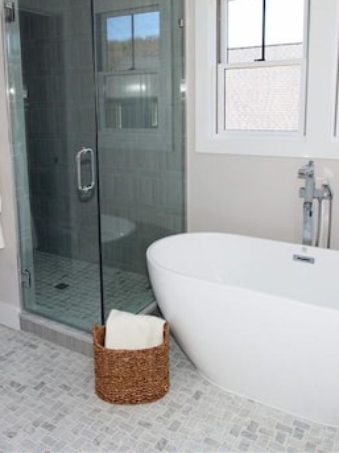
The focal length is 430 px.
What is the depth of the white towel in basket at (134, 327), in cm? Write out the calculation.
Opposite edges: (105, 329), (164, 329)
Physical span ≈ 29.5 cm
Span in pixels = 164 − 105 = 59 px
Distance from the camera = focal length × physical span / span in pixels = 430 × 29.5 / 59 = 215.0 cm
